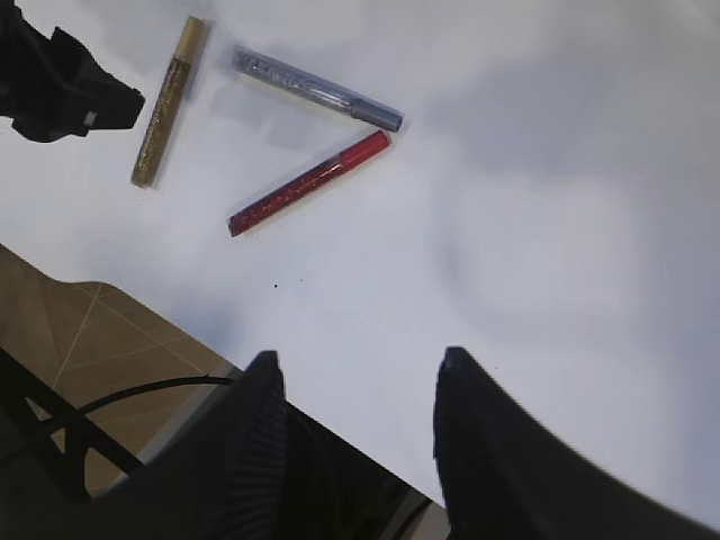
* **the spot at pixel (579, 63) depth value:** 343 millimeters.
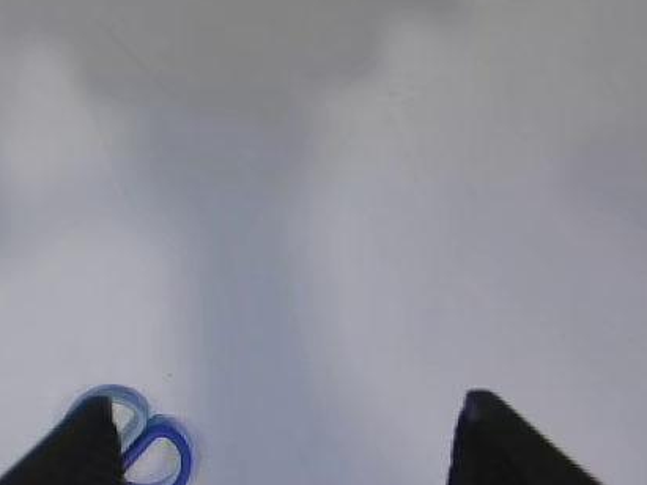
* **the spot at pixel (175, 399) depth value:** 302 millimeters.
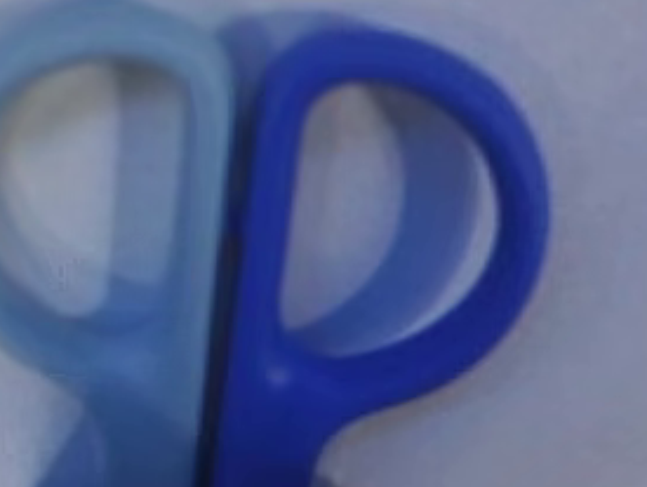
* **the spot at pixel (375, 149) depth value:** 102 millimeters.
